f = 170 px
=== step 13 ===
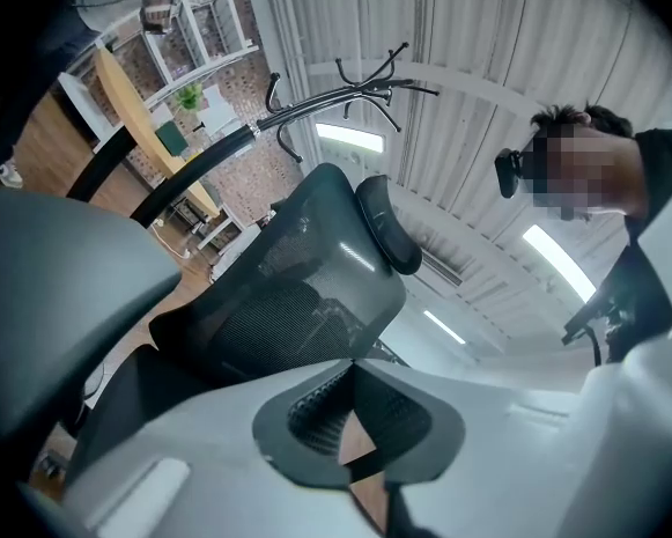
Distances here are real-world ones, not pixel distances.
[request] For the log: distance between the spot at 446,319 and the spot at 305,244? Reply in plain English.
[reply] Going straight from the spot at 446,319 to the spot at 305,244 covers 406 centimeters.
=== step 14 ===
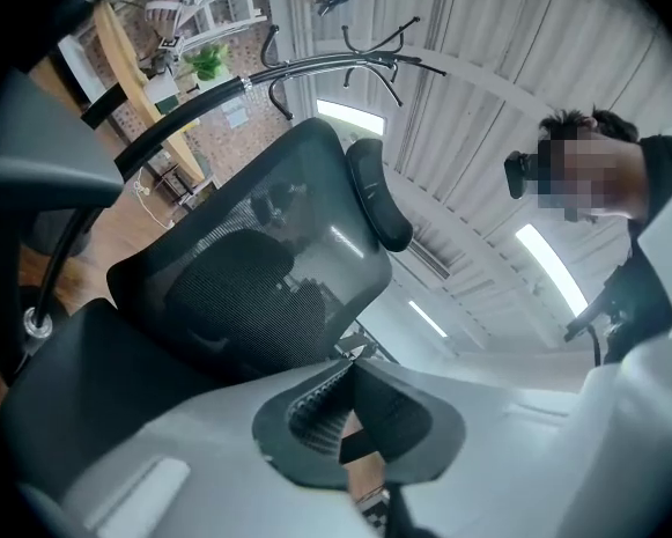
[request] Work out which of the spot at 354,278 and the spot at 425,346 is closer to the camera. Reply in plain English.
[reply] For the spot at 354,278 versus the spot at 425,346, closer to the camera is the spot at 354,278.
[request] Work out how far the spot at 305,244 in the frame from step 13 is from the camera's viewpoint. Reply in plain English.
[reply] The range from the camera to the spot at 305,244 in the frame from step 13 is 35 centimeters.
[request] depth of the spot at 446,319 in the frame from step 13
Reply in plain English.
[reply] The image puts the spot at 446,319 in the frame from step 13 at a depth of 333 centimeters.
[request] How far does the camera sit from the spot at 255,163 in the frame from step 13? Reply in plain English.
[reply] Along the camera's viewing axis, the spot at 255,163 in the frame from step 13 is 251 centimeters out.
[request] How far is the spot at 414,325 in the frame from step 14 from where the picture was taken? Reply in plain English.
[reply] The spot at 414,325 in the frame from step 14 has a depth from the camera of 399 centimeters.
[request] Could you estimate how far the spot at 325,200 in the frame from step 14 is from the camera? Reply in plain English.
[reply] From where the picture was taken, the spot at 325,200 in the frame from step 14 is about 36 centimeters away.
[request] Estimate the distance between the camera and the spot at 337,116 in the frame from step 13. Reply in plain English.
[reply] Along the camera's viewing axis, the spot at 337,116 in the frame from step 13 is 207 centimeters out.
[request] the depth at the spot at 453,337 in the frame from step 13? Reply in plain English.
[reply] The spot at 453,337 in the frame from step 13 is at a depth of 304 centimeters.
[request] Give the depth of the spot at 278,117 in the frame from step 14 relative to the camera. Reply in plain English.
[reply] Measured from the camera, the spot at 278,117 in the frame from step 14 is 227 centimeters away.
